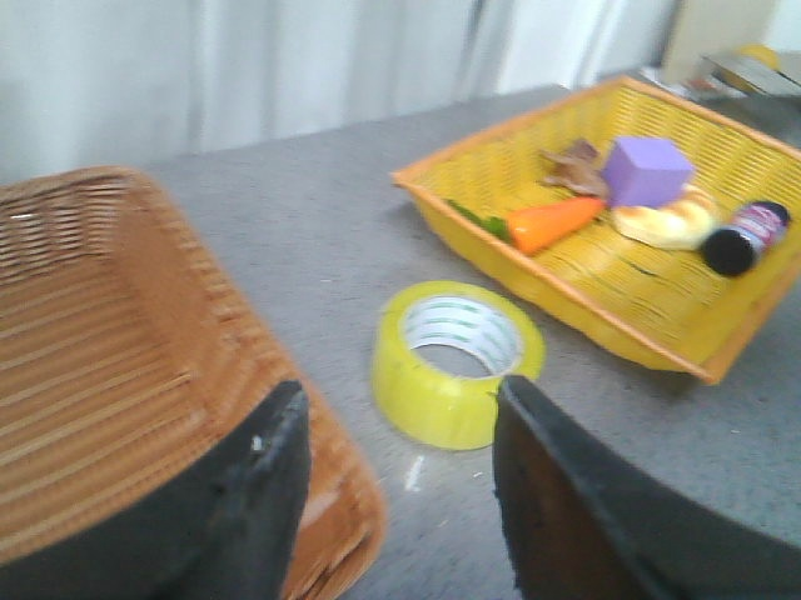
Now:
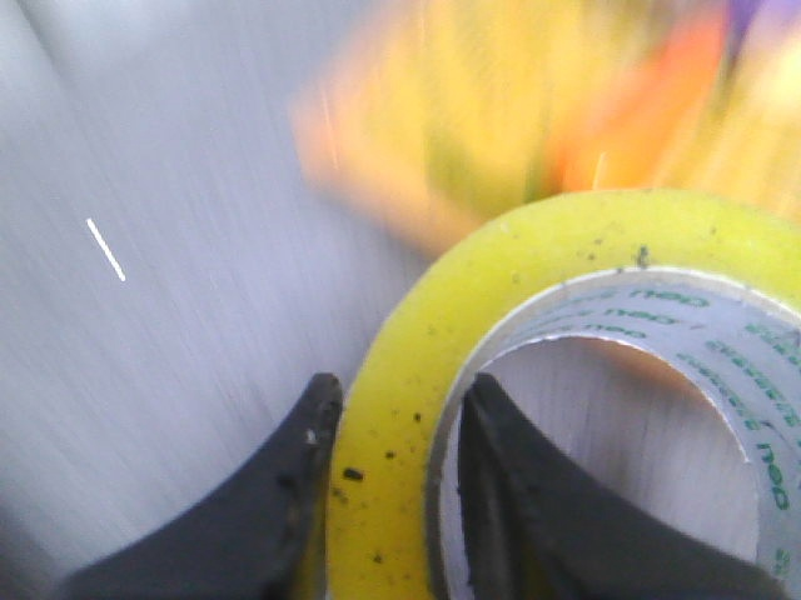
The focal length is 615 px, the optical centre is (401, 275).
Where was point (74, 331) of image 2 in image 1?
[250, 234]
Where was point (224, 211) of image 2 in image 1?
[334, 206]
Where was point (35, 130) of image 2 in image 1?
[243, 149]
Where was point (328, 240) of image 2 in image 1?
[385, 231]
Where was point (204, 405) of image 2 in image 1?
[309, 279]
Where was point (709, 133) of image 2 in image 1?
[594, 234]
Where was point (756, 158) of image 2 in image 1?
[616, 251]
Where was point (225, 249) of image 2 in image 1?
[331, 221]
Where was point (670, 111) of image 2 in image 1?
[571, 210]
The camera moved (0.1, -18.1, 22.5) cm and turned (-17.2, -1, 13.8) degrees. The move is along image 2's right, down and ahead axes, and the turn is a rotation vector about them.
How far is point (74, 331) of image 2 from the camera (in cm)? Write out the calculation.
In image 1: (250, 234)
Lens distortion: small
Without the rotation = (250, 234) rotated by (17.2, 1, -13.8) degrees = (224, 81)
Shift in y = 81 - 331 = -250 px
Pixels from centre = 81 - 275 = -194 px
Depth = (focal length * move down - pixels from centre * move ahead) / shift = (615 * (-18.1) - (-194) * 22.5) / (-250) = (-11131.5 - (-4365)) / (-250) = -6766.5 / (-250) = 27.1 cm
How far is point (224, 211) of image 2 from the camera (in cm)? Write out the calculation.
In image 1: (334, 206)
Lens distortion: small
Without the rotation = (334, 206) rotated by (17.2, 1, -13.8) degrees = (301, 28)
Shift in y = 28 - 211 = -183 px
Pixels from centre = 28 - 275 = -247 px
Depth = (focal length * move down - pixels from centre * move ahead) / shift = (615 * (-18.1) - (-247) * 22.5) / (-183) = (-11131.5 - (-5557.5)) / (-183) = -5574 / (-183) = 30.5 cm
